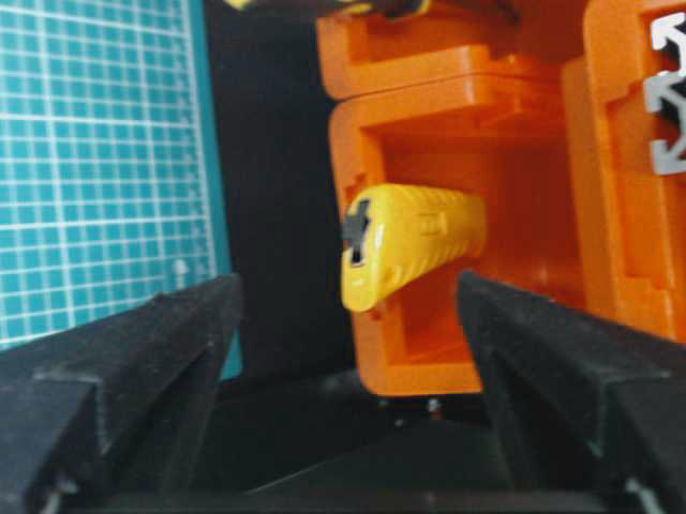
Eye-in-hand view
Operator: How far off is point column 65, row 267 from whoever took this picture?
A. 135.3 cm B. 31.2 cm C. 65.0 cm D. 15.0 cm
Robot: B
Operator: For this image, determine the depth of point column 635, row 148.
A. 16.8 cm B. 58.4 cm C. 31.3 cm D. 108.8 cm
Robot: A
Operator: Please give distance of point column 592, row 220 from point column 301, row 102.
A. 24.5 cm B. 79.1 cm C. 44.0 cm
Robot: A
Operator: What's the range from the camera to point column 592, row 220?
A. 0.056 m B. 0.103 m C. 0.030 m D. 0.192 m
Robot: D
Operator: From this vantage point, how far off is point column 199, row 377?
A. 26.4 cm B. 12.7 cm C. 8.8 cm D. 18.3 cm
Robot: B
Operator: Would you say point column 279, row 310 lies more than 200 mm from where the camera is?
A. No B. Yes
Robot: B
